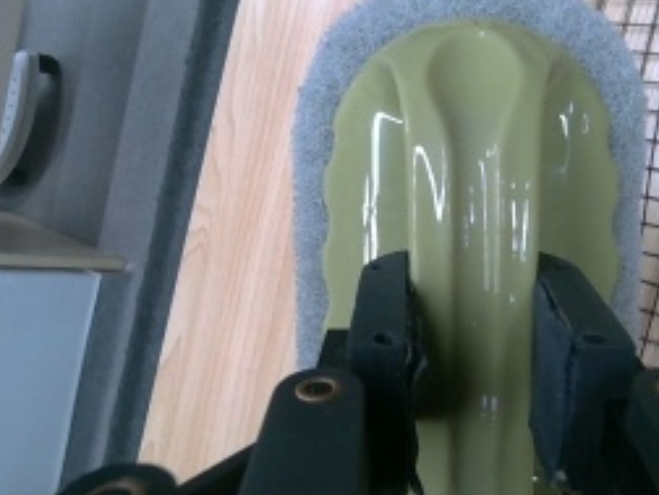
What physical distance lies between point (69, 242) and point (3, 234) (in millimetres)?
146

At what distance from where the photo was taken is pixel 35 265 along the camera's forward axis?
138.6cm

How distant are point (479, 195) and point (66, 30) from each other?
200.1 centimetres

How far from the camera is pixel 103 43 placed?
1.692 meters

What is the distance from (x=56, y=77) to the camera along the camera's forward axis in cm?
183.4

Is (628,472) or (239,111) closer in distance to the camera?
(628,472)

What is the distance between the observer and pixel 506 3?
0.111m

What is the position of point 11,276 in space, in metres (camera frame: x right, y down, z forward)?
(-0.681, 0.065, 1.332)

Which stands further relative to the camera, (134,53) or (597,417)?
(134,53)

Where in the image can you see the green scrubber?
[469, 216]

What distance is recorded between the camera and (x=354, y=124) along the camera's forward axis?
110 mm

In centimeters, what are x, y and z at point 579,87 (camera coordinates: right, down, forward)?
(4.6, -3.0, 10.0)

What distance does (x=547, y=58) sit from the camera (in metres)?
0.093

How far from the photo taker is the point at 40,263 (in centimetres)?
139.5

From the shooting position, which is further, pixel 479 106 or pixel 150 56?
pixel 150 56

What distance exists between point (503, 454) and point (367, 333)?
0.109ft

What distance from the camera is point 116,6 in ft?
5.449

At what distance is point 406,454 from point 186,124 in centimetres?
145.8
